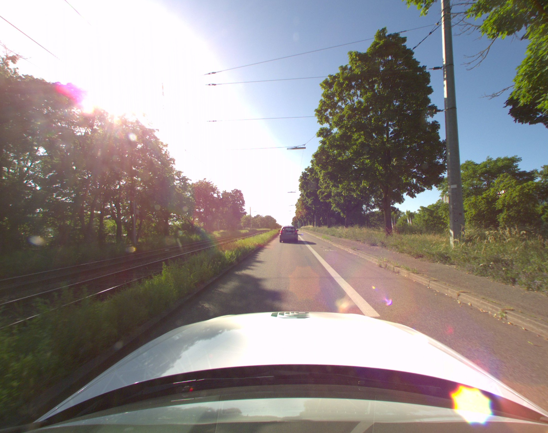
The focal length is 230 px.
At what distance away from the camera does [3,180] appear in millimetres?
14115

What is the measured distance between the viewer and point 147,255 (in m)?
14.5

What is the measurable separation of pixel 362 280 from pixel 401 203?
24.9 meters

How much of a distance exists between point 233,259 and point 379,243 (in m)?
8.87

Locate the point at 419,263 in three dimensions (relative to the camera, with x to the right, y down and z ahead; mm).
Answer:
(4993, 1588, 7630)

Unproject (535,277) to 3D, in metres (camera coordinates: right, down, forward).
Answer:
(5.56, 1.28, 4.57)

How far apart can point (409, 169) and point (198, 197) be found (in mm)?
43668

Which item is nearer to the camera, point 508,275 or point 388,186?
point 508,275

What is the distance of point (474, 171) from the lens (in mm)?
33540

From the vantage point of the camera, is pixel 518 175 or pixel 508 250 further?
pixel 518 175

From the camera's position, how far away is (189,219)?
5688 cm

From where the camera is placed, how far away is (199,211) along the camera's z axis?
1975 inches

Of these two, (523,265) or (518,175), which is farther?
(518,175)

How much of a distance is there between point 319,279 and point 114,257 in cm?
1099

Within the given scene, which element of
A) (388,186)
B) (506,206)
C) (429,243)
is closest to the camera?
(429,243)

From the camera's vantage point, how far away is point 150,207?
29.1 metres

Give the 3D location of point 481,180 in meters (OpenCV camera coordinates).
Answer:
(30.66, -5.27, 32.64)

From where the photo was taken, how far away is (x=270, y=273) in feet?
23.8

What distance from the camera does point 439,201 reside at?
71.6 metres

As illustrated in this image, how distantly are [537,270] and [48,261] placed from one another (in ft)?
52.8

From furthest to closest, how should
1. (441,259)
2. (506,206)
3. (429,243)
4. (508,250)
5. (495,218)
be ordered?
(495,218), (506,206), (429,243), (441,259), (508,250)

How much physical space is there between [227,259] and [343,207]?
1048 inches

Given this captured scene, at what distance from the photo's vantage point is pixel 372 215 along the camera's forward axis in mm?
38875
